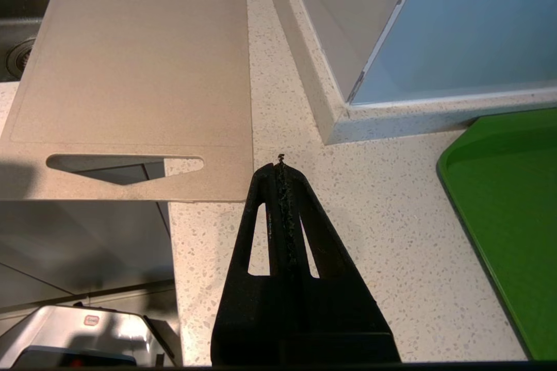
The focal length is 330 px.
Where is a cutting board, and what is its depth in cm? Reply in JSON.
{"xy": [134, 88], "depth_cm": 37.2}
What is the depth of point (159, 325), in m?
0.86
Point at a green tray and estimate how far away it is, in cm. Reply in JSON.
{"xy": [507, 163], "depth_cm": 40.0}
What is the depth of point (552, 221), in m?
0.36
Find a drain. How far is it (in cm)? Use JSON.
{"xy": [19, 53], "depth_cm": 63.5}
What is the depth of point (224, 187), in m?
0.32
